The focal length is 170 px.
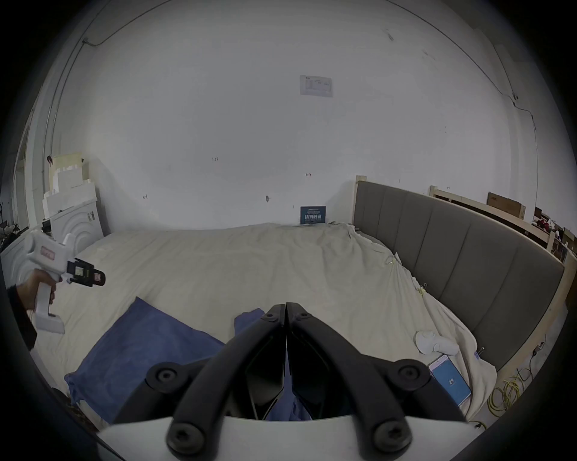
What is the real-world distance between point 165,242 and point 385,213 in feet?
3.966

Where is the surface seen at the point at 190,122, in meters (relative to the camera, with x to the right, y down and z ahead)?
(-0.659, -0.728, 0.874)

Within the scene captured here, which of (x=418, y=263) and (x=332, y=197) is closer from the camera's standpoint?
(x=418, y=263)

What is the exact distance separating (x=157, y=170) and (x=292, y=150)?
0.986 meters

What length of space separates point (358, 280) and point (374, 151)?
0.982 m

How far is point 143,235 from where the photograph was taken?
3.071 feet

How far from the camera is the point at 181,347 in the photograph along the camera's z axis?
29.4 centimetres

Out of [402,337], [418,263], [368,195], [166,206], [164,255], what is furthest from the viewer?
[166,206]

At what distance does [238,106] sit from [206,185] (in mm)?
568

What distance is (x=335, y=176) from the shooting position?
1.100 m

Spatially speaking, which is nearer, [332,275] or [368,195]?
[332,275]

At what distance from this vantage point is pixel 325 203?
116.2cm

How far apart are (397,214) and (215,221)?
3.613ft

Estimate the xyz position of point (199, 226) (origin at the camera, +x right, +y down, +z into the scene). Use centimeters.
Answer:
(-65.4, -3.3, 113.5)

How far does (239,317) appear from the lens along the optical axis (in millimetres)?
401

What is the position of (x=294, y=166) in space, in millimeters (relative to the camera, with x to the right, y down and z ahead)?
(37, -418, 1059)

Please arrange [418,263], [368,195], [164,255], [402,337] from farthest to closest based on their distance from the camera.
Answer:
[368,195]
[164,255]
[418,263]
[402,337]

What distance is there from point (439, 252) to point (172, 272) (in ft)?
3.145

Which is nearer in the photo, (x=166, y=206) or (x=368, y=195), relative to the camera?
(x=368, y=195)

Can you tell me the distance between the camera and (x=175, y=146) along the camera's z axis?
91.5cm

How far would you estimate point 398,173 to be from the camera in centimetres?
111.6

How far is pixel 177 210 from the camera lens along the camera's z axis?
1.078m

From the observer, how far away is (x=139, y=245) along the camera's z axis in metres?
0.778
